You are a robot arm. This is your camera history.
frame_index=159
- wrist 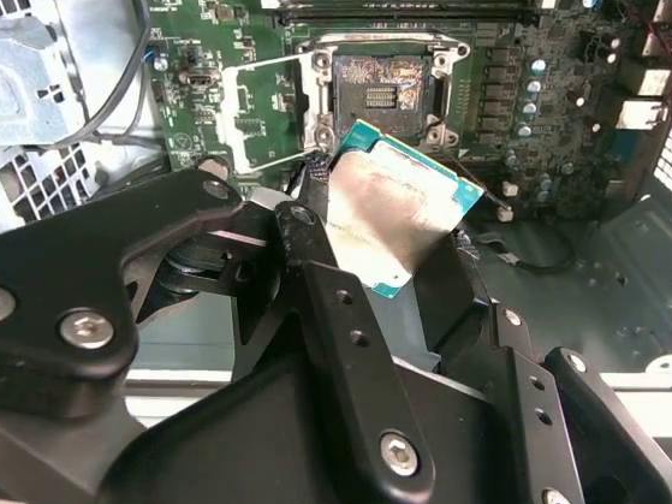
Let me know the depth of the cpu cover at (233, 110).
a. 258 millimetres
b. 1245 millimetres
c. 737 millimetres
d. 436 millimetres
a
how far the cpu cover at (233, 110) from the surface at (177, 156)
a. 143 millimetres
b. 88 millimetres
b
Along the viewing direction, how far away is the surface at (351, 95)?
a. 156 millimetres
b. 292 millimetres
b
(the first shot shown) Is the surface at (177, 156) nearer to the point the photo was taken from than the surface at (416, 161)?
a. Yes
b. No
b
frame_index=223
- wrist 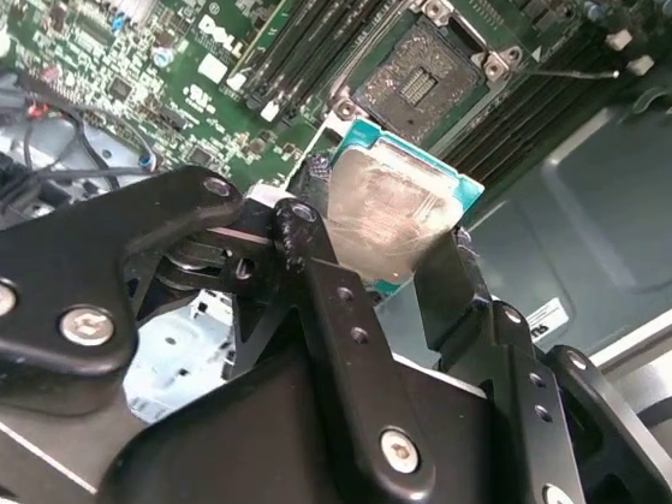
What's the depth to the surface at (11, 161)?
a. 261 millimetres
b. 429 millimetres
a
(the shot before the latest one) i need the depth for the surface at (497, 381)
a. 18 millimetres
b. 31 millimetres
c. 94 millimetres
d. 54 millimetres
c
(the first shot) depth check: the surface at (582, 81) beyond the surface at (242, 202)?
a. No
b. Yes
b
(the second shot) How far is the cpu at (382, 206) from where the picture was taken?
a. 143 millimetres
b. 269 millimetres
a
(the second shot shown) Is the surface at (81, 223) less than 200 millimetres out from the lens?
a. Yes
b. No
a
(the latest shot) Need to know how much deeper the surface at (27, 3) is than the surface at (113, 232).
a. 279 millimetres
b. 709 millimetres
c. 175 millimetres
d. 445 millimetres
c
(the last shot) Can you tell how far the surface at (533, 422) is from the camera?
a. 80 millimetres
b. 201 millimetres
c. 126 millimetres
a
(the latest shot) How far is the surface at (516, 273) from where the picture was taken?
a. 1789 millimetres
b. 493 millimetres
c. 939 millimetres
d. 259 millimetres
d
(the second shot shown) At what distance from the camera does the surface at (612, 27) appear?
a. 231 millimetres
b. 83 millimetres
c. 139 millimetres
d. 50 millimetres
a
